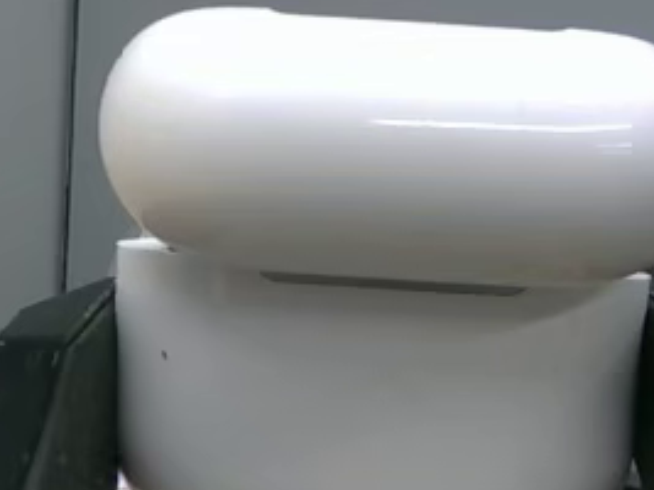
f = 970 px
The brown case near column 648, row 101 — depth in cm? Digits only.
Not in the image.
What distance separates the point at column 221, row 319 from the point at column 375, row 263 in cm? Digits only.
1.6
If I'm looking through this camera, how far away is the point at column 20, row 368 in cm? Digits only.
7.6
